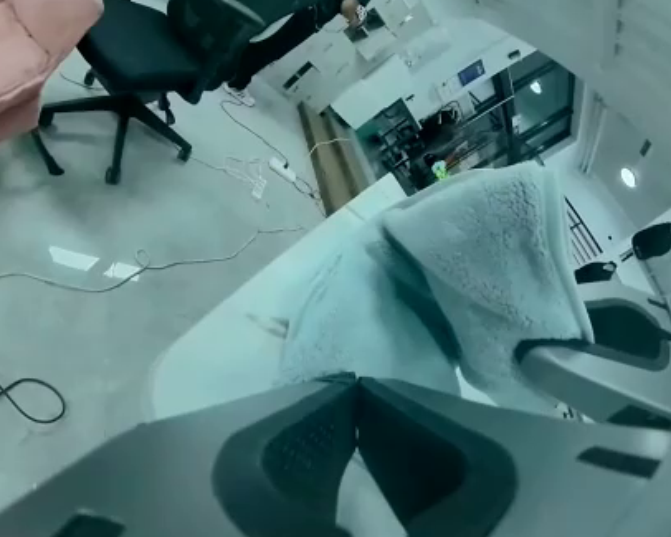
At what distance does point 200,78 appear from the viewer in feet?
2.022

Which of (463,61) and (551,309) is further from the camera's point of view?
(463,61)

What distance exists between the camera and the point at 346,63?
224.4 cm

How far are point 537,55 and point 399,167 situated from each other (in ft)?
11.443

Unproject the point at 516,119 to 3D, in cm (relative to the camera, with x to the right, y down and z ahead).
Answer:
(380.5, -316.0, 402.4)

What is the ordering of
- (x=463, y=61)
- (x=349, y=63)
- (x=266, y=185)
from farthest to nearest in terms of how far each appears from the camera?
(x=463, y=61), (x=349, y=63), (x=266, y=185)

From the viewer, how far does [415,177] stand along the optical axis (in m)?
4.367

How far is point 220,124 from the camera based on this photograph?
1.356 meters

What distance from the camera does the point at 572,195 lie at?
471.0cm

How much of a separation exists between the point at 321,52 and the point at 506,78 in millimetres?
3471

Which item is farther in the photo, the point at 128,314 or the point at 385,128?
the point at 385,128

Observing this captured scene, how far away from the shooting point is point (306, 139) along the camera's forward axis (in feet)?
7.454

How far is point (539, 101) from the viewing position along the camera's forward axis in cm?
365.2

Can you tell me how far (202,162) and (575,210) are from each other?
7.593 meters

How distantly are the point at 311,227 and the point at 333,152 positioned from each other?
119.1 centimetres

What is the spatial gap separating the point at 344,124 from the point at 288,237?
230.9 cm

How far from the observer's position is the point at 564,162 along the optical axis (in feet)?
15.600

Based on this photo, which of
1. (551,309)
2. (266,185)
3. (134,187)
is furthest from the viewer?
(266,185)

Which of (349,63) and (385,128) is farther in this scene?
(385,128)

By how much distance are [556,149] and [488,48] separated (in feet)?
13.287

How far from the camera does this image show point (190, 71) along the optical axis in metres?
0.592

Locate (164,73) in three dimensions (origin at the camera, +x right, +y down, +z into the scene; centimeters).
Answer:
(-48.9, -53.6, 51.3)

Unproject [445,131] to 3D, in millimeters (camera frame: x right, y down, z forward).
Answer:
(1765, -2235, 3504)
